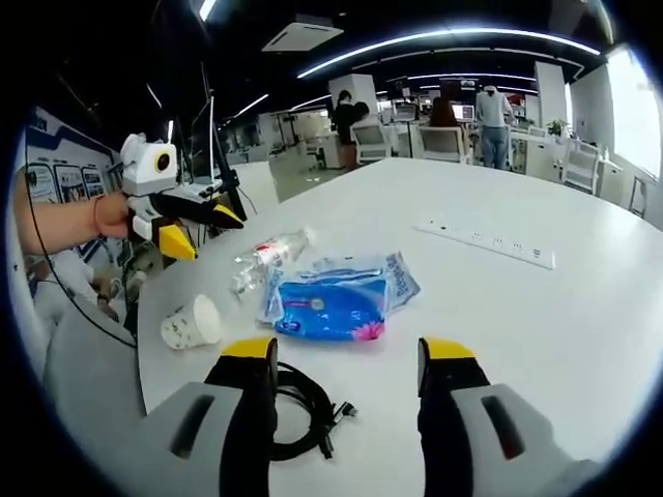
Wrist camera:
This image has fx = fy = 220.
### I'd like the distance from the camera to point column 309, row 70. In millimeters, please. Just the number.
4025

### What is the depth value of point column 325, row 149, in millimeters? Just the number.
4182

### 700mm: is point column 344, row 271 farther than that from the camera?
nope

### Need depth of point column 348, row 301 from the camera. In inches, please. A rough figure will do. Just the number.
10

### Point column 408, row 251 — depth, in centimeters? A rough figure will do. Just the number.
36

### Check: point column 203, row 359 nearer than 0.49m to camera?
yep

